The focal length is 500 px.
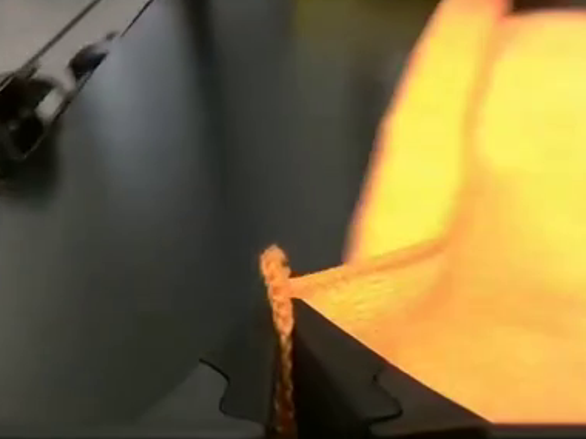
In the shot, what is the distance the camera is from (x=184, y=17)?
0.472 m

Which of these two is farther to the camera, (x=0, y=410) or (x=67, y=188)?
(x=67, y=188)

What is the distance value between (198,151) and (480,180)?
154 mm

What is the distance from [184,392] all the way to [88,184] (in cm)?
25.0

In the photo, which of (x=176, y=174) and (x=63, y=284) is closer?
(x=63, y=284)

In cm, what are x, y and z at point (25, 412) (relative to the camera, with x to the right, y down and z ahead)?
(-10.2, 7.4, 17.7)

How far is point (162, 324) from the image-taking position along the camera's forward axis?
0.668 ft

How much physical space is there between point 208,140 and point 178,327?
0.139 metres

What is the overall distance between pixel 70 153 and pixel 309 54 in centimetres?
18.7

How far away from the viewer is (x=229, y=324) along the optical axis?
20.1 centimetres

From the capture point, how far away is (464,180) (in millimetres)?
245

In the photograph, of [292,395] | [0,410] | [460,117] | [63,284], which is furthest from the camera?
[460,117]

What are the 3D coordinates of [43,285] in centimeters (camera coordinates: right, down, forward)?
(-11.9, 3.2, 22.6)

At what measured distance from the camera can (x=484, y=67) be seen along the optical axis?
1.033 feet

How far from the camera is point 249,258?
0.748 ft

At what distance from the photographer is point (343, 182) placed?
26.3 cm

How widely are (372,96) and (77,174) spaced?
0.618ft

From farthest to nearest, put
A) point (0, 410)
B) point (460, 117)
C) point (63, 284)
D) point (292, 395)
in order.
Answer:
1. point (460, 117)
2. point (63, 284)
3. point (0, 410)
4. point (292, 395)

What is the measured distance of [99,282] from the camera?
0.224 metres

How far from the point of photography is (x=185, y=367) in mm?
188

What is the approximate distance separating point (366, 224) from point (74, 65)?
0.333 metres

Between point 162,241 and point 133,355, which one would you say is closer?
point 133,355

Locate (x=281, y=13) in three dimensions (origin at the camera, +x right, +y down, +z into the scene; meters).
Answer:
(-0.012, -0.182, 0.448)
